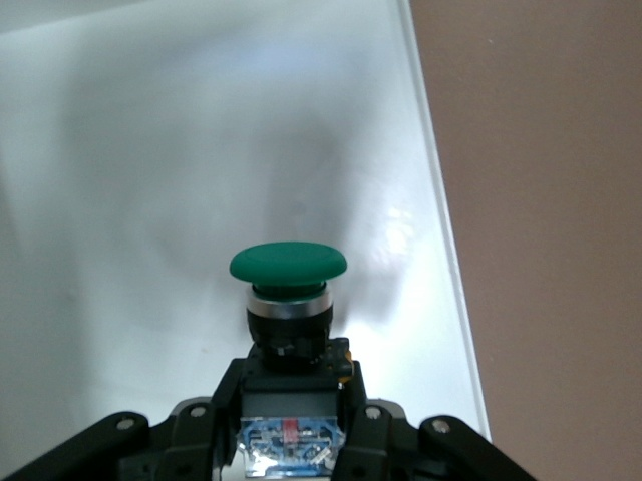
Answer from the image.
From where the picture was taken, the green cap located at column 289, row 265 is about 13.3 centimeters away.
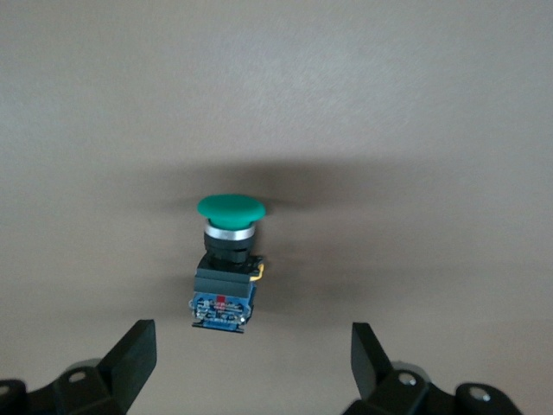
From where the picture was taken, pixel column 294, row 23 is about 18.7 centimeters away.
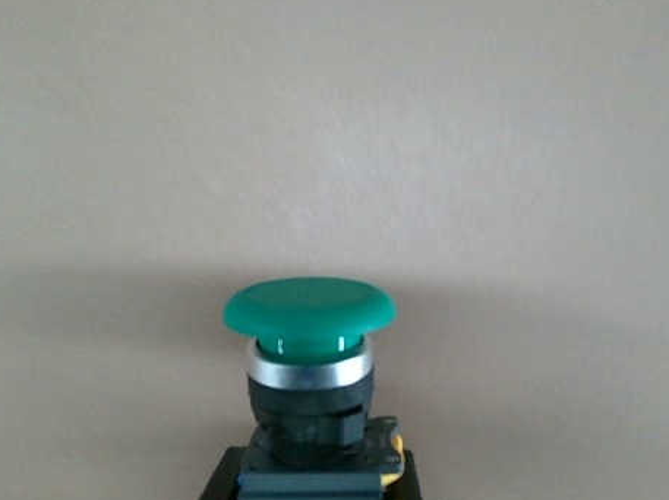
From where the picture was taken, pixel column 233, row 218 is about 23.2 centimeters away.
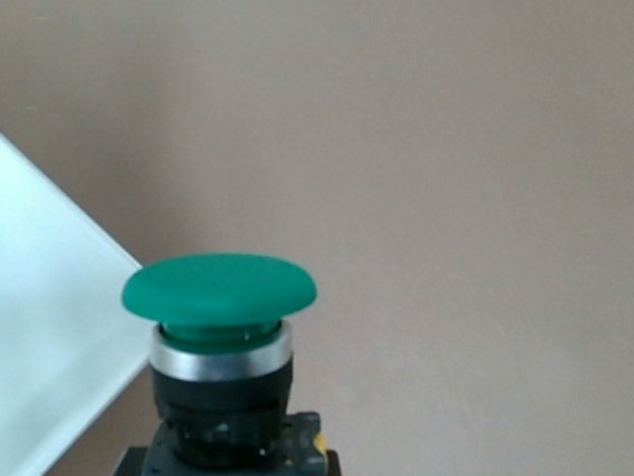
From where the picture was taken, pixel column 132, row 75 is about 41.8 centimeters away.
